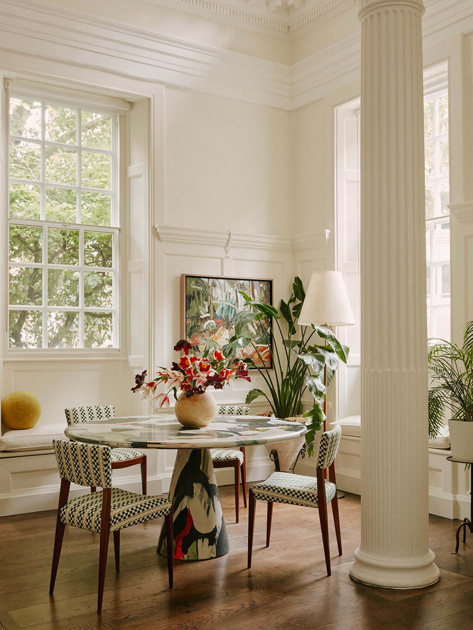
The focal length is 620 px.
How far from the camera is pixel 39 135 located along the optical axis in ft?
18.5

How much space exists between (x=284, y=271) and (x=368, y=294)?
3.16 meters

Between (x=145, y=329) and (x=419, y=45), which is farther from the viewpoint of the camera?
(x=145, y=329)

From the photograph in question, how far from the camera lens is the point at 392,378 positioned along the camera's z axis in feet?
10.9

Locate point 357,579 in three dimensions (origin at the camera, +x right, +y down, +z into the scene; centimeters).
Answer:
(66, 144, 340)

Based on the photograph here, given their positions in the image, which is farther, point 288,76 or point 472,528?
point 288,76

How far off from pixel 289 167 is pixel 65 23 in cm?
262

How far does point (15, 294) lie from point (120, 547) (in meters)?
2.49

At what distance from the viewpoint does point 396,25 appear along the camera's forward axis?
3.38 metres

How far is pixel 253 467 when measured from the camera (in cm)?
609

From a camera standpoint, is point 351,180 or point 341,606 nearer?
point 341,606

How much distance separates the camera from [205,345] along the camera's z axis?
5.97 metres

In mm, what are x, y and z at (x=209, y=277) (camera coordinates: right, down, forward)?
(-262, -365, 6024)

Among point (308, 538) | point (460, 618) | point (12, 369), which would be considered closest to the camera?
point (460, 618)

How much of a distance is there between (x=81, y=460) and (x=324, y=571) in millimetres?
1554

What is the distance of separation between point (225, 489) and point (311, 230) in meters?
2.71

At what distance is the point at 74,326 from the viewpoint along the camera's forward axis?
574 cm

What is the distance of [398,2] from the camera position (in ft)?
11.1

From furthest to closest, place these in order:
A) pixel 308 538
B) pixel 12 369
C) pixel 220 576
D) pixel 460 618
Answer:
pixel 12 369
pixel 308 538
pixel 220 576
pixel 460 618

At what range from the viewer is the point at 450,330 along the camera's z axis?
494 cm

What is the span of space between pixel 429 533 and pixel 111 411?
2.51 m

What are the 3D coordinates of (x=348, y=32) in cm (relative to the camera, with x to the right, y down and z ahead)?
(107, -270, 590)

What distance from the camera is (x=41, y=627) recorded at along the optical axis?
2873mm
